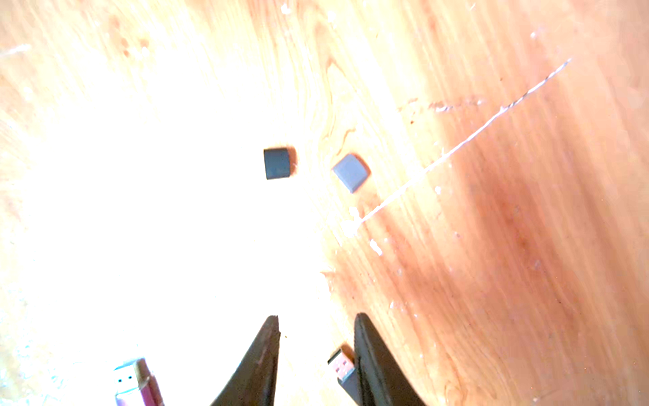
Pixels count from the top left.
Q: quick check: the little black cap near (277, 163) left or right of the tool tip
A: In this image, the little black cap near (277, 163) sits on the gripper's left.
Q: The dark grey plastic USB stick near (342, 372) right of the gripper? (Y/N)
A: Y
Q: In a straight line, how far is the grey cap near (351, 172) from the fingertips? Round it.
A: The gap from the gripper tips to the grey cap near (351, 172) is around 8 cm.
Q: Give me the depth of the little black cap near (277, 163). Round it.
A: The z-distance from the camera to the little black cap near (277, 163) is 13 cm.
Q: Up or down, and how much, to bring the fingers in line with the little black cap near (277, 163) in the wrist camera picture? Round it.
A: In the wrist camera image, the vertical offset of the little black cap near (277, 163) from the gripper's pointing line is 5 cm up.
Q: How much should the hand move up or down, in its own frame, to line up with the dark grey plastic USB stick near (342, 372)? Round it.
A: The vertical component of the dark grey plastic USB stick near (342, 372)'s offset from the gripper axis, in the wrist image, is 7 cm down.
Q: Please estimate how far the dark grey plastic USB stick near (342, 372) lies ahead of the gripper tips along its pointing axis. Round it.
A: The fingertips would draw level with the dark grey plastic USB stick near (342, 372) after a forward move of 2 cm.
